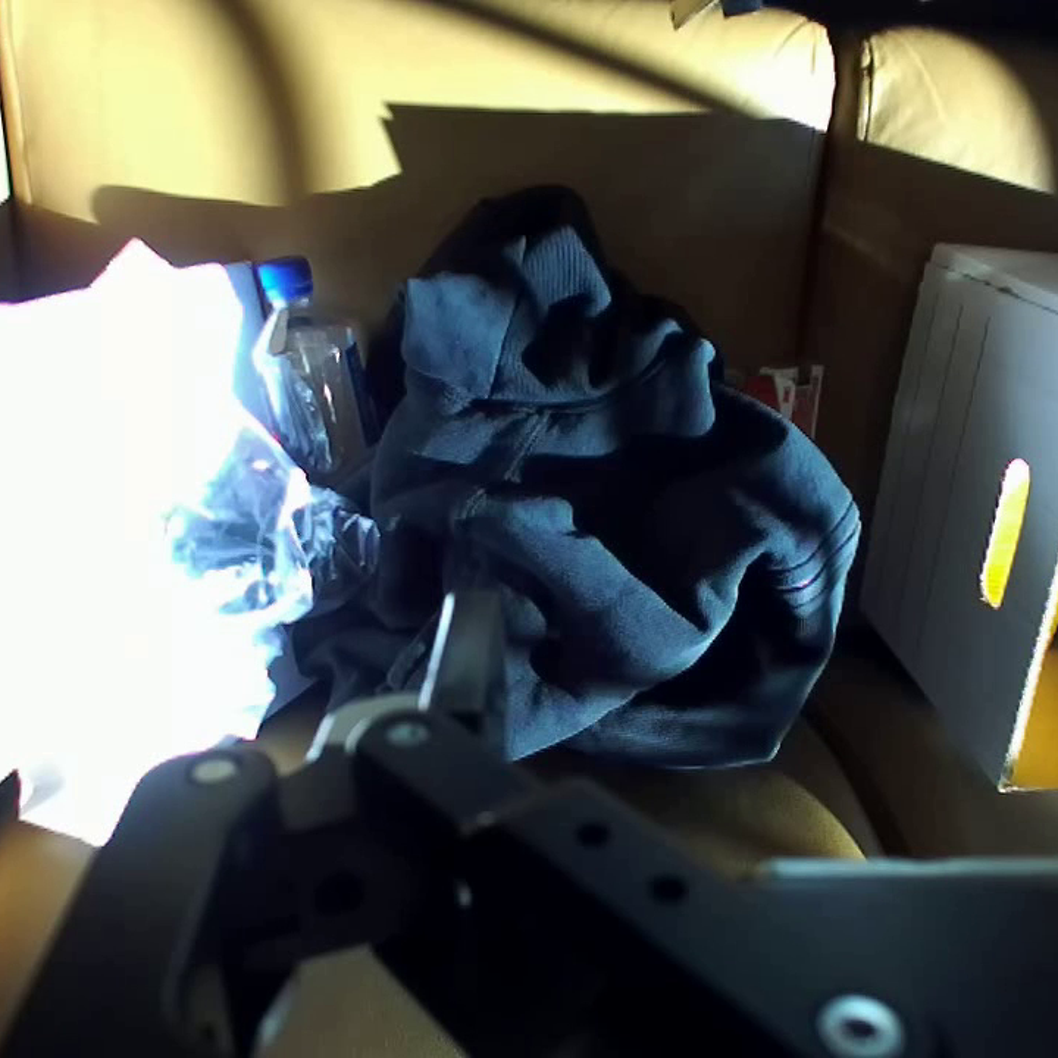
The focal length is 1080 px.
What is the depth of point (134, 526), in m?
0.631
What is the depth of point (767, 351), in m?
0.886
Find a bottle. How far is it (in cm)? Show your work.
Location: (310, 350)
Edge pixels: (293, 257), (329, 480)
Size in the image = √((329 − 293)² + (480 − 257)²) = 226 px
Actual size ≈ 14.7 cm
Depth = focal length × actual size ÷ size in the image = 1080 × 14.7 ÷ 226 = 70.2 cm
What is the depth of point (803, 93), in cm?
81.7
